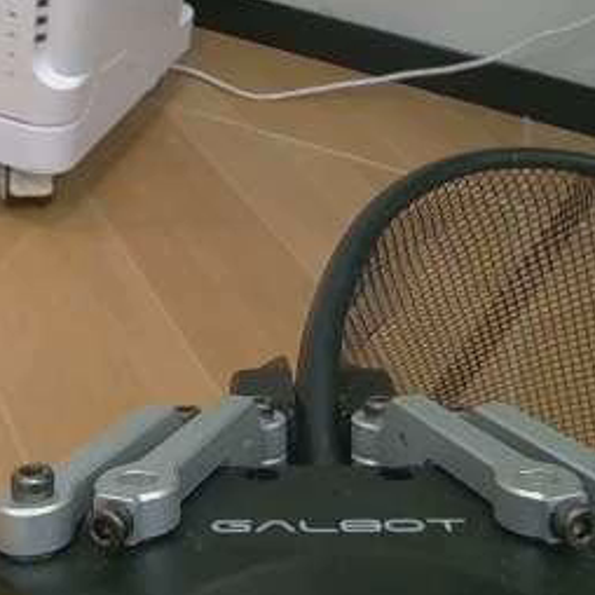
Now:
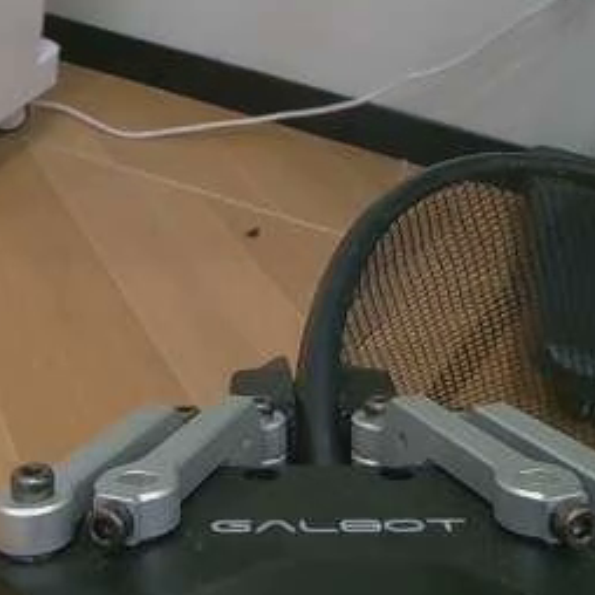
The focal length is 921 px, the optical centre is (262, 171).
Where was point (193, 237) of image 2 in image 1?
[349, 204]
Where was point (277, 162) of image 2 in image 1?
[409, 124]
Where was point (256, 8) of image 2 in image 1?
out of view
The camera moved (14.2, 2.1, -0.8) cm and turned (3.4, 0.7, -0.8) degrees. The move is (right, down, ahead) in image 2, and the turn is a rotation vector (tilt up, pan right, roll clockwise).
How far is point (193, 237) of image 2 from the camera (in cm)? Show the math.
Same point in image 1: (349, 204)
Lens distortion: small
With the camera's turn undone = (349, 204) rotated by (-3.4, -0.7, 0.8) degrees = (337, 260)
Disparity in x = 337 - 193 = 144 px
Pixels from centre = 337 - 262 = 75 px
Depth = (focal length · move right - pixels from centre · move ahead) / disparity = (921 · 14.2 - 75 · (-0.8)) / 144 = (13078.2 - (-60)) / 144 = 13138.2 / 144 = 91.2 cm
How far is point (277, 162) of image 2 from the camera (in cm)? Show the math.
Same point in image 1: (409, 124)
Lens distortion: small
With the camera's turn undone = (409, 124) rotated by (-3.4, -0.7, 0.8) degrees = (398, 181)
Disparity in x = 398 - 277 = 121 px
Pixels from centre = 398 - 262 = 136 px
Depth = (focal length · move right - pixels from centre · move ahead) / disparity = (921 · 14.2 - 136 · (-0.8)) / 121 = (13078.2 - (-108.8)) / 121 = 13187 / 121 = 109.0 cm
